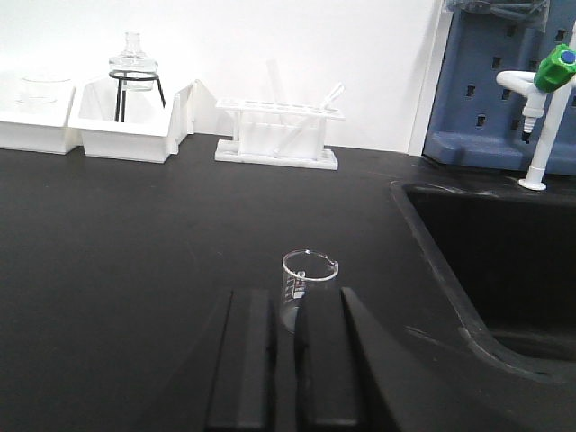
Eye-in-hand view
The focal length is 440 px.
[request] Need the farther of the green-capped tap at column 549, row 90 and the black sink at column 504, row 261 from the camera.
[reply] black sink
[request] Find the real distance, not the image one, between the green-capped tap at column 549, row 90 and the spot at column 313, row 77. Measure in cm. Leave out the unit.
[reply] 43
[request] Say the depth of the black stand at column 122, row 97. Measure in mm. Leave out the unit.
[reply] 736
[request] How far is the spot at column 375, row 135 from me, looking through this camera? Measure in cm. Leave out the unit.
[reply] 92
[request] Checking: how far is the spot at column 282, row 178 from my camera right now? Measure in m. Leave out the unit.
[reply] 0.73
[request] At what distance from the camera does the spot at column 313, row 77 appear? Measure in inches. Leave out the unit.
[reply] 35
